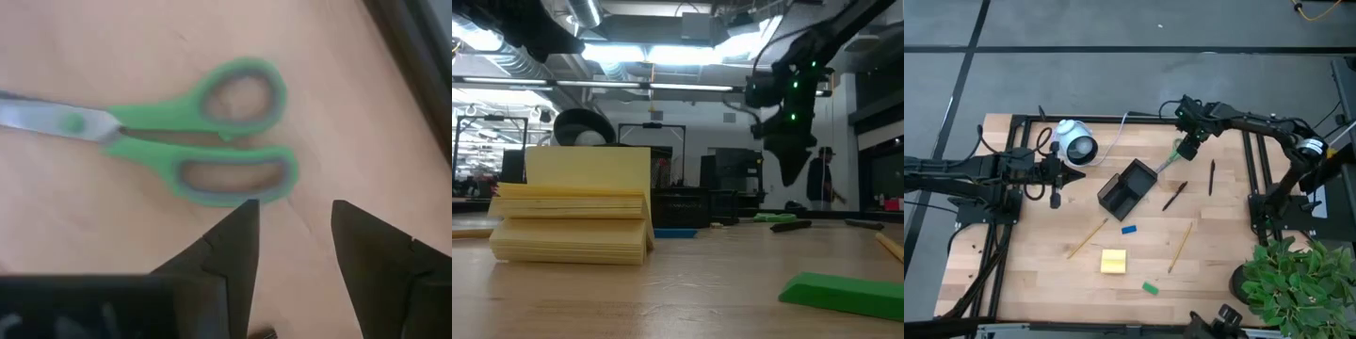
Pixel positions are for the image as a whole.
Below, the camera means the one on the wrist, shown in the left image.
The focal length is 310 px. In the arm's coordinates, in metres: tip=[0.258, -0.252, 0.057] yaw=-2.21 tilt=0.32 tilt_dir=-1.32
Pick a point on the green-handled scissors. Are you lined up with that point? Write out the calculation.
Green-handled scissors: pixel (176, 114)
Spot straight below the gripper: (255, 185)
Gap right in the image ≈ -0.043 m
Gap up in the image ≈ 0.040 m
Image right, in the arm's axes = (cos(yaw), sin(yaw)) = (cos(-2.21), sin(-2.21)) = (-0.597, -0.803)
Image up, in the arm's axes = (-sin(yaw), cos(yaw)) = (0.803, -0.597)
Move = gap right * image right + gap up * image up = -0.043 * (-0.597, -0.803) + 0.040 * (0.803, -0.597) = (0.058, 0.011) m
Goal = tip + move = (0.258, -0.252) + (0.058, 0.011) = (0.316, -0.241) m
Distance to move = sqrt(0.058^2 + 0.011^2) = 0.059 m
Lined up (within 0.02 m)? 0.059 >= 0.02, so no
